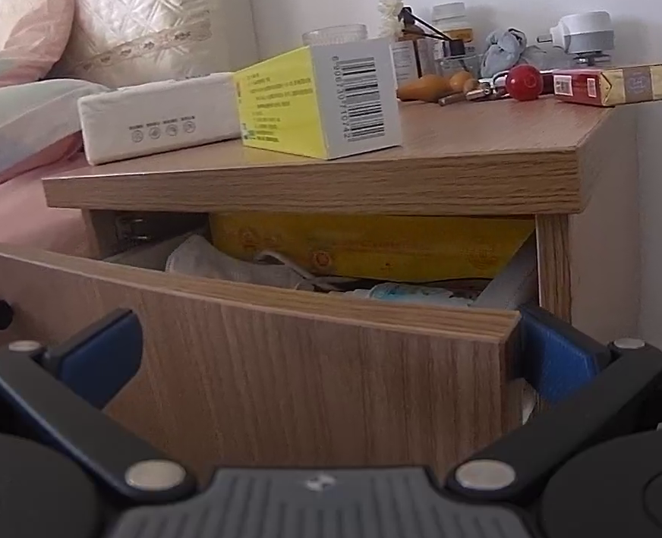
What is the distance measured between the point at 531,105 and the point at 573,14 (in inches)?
8.46

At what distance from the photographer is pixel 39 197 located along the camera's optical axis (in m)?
0.525

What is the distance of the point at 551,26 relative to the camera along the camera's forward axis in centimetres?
55.8

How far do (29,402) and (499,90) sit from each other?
46.4cm

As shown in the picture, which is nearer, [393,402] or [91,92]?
[393,402]

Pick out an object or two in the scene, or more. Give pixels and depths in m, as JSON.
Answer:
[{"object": "red ball", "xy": [524, 83], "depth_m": 0.397}, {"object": "cigarette pack", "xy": [613, 85], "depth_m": 0.279}, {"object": "yellow carton", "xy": [389, 240], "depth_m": 0.342}]

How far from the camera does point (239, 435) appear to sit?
169 mm

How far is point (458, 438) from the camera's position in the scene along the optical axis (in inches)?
4.92

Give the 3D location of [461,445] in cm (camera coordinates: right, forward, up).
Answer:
(3.0, 12.5, -4.2)

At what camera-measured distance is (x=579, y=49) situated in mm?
503

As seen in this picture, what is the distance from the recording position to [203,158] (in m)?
0.348

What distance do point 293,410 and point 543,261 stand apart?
131 millimetres

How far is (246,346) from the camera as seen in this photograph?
0.155 meters

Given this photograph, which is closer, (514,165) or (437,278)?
(514,165)

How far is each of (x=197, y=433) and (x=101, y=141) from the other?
314 millimetres

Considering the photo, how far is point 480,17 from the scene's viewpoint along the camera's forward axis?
0.598m

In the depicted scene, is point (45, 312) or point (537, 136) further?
point (45, 312)

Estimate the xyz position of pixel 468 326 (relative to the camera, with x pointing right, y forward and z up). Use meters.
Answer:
(0.031, 0.124, -0.013)
